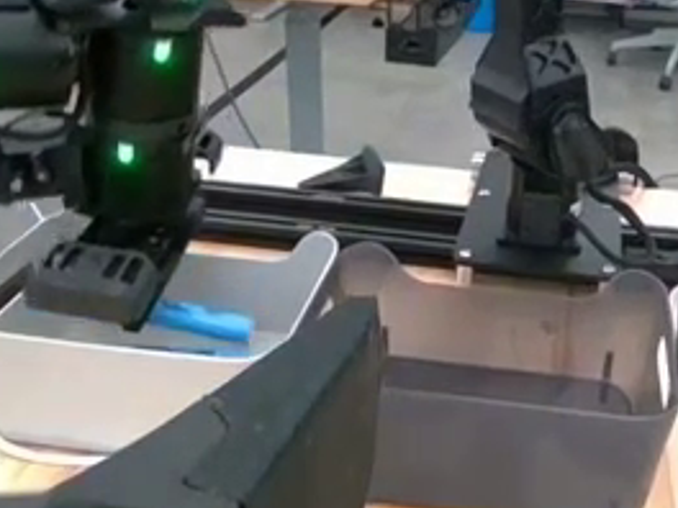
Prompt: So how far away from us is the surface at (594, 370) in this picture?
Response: 51.9 centimetres

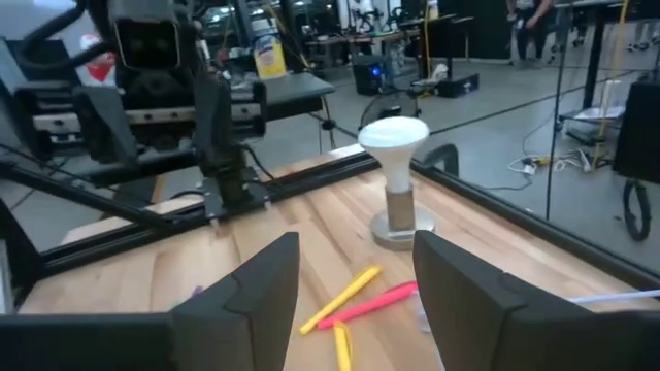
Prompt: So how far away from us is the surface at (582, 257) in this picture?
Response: 40.8 centimetres

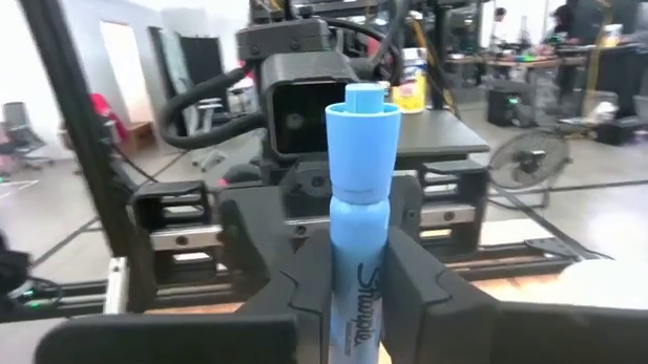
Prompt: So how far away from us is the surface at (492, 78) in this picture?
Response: 514.0 centimetres

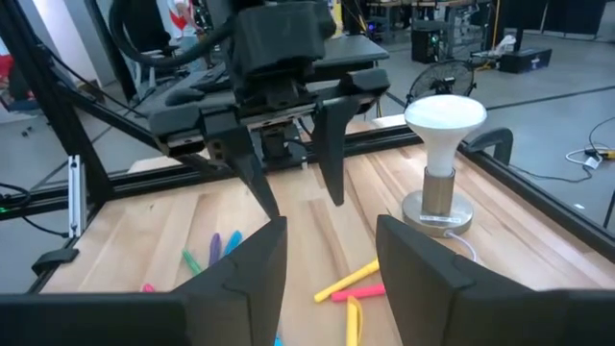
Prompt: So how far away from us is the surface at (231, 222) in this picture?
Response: 51.6 centimetres

